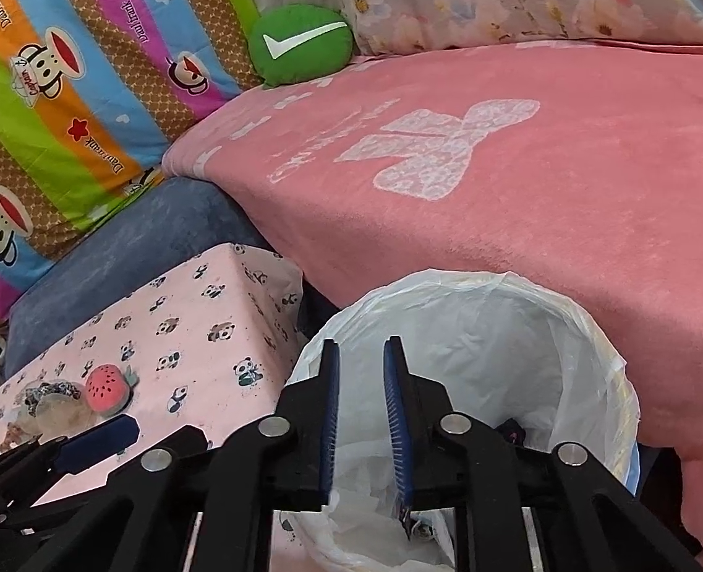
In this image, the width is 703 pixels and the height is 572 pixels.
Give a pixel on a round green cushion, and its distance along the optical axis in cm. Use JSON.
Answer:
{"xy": [303, 43], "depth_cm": 106.2}

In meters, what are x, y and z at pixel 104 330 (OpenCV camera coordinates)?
(-0.386, 0.076, 0.510)

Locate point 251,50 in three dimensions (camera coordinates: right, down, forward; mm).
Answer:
(-349, -803, 1109)

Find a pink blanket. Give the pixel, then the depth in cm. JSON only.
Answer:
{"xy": [572, 213], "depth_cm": 29.5}

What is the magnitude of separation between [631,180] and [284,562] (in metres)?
0.436

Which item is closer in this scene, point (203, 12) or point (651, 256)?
point (651, 256)

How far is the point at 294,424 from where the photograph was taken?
8.6 cm

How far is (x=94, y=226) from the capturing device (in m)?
0.972

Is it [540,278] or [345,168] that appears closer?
[540,278]

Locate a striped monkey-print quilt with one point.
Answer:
(28, 90)

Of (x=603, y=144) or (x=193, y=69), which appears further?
(x=193, y=69)

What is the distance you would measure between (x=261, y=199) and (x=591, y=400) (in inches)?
21.88

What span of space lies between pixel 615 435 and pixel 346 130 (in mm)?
589

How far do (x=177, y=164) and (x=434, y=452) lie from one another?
43.90 inches

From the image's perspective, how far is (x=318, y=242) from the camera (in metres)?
0.544

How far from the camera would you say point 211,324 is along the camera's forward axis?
431mm

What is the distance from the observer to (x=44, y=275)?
0.887 meters

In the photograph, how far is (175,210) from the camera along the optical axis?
82.0 centimetres

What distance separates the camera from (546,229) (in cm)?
29.5

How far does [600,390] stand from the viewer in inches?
8.72
